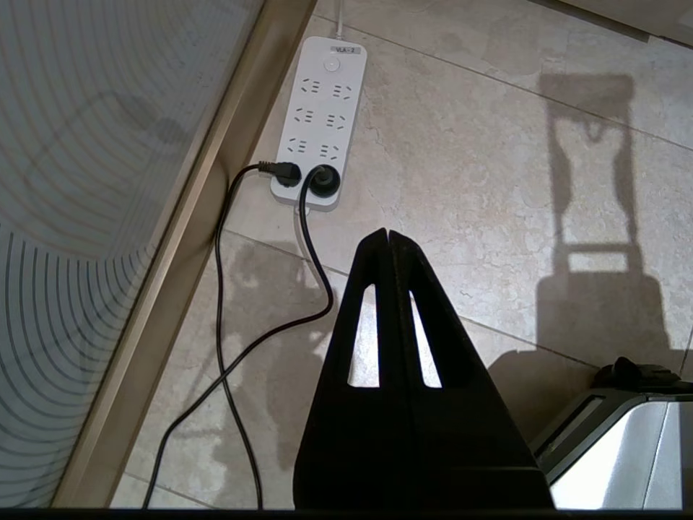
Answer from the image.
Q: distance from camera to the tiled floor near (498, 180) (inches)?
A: 24.9 in.
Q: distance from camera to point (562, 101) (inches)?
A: 25.5 in.
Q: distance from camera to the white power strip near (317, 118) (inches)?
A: 23.9 in.
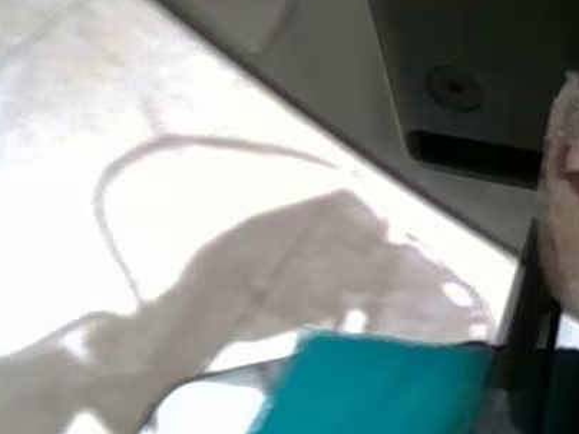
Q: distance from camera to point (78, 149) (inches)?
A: 39.7 in.
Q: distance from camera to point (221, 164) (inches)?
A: 41.8 in.
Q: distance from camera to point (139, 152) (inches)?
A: 40.7 in.
